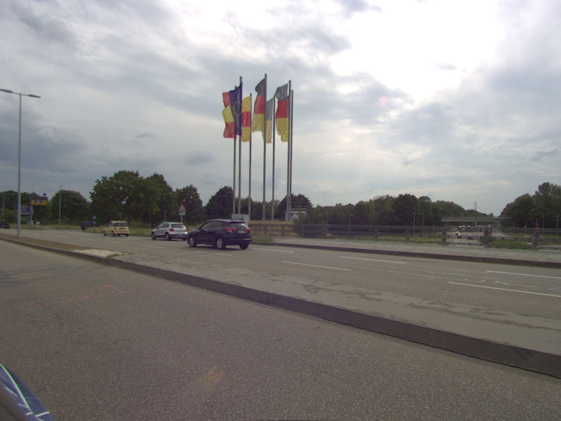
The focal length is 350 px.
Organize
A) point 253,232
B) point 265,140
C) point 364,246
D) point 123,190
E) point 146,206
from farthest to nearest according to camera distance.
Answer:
1. point 146,206
2. point 123,190
3. point 265,140
4. point 364,246
5. point 253,232

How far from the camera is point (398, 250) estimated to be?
16906 mm

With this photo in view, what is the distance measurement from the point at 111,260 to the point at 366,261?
8.21 meters

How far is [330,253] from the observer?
16.1m

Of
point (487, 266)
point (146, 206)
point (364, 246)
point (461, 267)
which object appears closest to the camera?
point (461, 267)

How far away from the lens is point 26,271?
351 inches

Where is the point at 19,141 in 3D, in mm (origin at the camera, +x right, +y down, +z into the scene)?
(-18633, -4806, 25623)

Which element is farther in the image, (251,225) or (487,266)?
(251,225)

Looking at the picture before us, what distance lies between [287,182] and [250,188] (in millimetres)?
7867

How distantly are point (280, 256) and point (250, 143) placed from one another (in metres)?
41.0

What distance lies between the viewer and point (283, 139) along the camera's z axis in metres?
48.9

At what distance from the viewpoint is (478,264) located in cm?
1241

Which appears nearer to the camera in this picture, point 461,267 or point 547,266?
point 461,267

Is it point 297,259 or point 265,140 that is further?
point 265,140

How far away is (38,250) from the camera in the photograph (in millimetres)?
14468

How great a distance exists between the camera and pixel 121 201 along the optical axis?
73.0 m

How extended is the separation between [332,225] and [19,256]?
18170 millimetres

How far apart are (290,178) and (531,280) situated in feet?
139

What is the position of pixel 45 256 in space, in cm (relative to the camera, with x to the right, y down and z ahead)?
(-801, 151, 1218)

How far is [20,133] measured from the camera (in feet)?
84.3

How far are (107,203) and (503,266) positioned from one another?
79.3m

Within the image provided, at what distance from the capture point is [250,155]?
52.3 metres

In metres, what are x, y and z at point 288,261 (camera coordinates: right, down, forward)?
(0.27, 1.62, 11.57)
